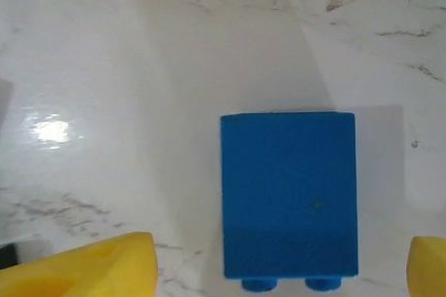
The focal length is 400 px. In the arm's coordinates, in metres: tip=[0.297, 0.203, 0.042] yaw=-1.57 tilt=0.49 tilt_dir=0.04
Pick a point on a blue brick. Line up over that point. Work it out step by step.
Blue brick: pixel (289, 191)
Going straight down, the gripper lands at: (284, 238)
Error right in the picture ≈ 0.001 m
Error up in the picture ≈ 0.013 m
Picture right, in the arm's axes = (cos(yaw), sin(yaw)) = (cos(-1.57), sin(-1.57)) = (0.001, -1.000)
Picture up, in the arm's axes = (-sin(yaw), cos(yaw)) = (1.000, 0.001)
Move = error right × picture right + error up × picture up = 0.001 × (0.001, -1.000) + 0.013 × (1.000, 0.001) = (0.013, -0.001) m
Goal = tip + move = (0.297, 0.203) + (0.013, -0.001) = (0.310, 0.202) m
Distance to move = √(0.013² + (-0.001)²) = 0.013 m
Lined up to begin with (within 0.02 m)? 0.013 < 0.02, so yes
